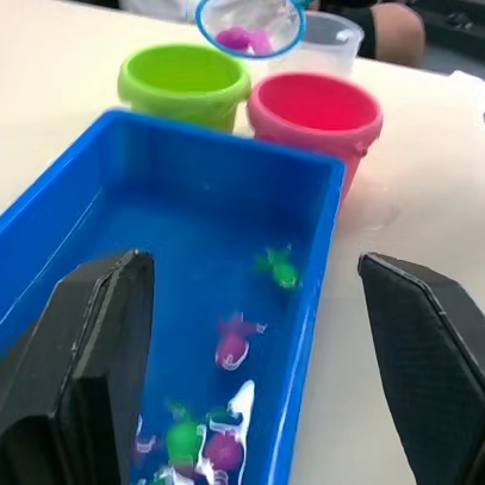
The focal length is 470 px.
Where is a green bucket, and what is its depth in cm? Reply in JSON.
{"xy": [187, 82], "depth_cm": 46.3}
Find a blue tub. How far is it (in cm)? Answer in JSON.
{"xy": [144, 175], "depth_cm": 38.9}
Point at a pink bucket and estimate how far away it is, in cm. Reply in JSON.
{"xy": [306, 110], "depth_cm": 44.2}
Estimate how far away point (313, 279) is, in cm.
25.3
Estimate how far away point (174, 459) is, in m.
0.238
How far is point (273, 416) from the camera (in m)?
0.201
